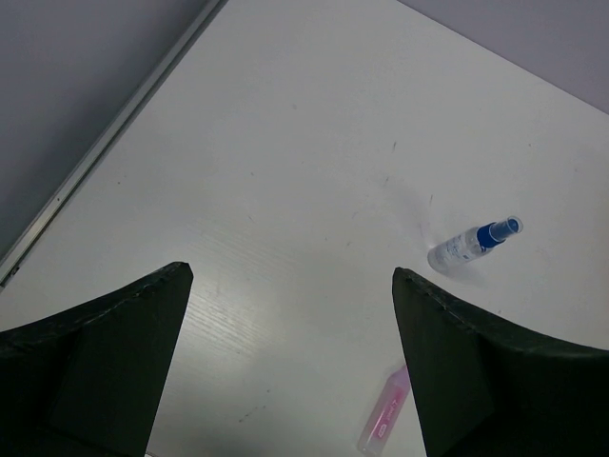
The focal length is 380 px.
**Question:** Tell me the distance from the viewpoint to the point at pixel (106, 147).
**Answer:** 424 mm

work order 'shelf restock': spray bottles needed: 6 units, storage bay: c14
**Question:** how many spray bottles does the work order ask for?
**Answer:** it asks for 6 units.

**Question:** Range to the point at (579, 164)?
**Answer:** 565 mm

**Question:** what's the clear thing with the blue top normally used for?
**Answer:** holding liquid

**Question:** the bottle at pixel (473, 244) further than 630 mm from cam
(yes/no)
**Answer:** no

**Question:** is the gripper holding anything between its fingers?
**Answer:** no, it's empty

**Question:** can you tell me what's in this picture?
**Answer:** a robot gripper's two dark fingers are over a pale surface with a clear, blue-topped bottle standing on it and a pink item partly hidden behind the right finger.

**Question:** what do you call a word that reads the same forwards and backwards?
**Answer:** it's called a palindrome.

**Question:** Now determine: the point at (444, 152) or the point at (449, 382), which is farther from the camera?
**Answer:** the point at (444, 152)

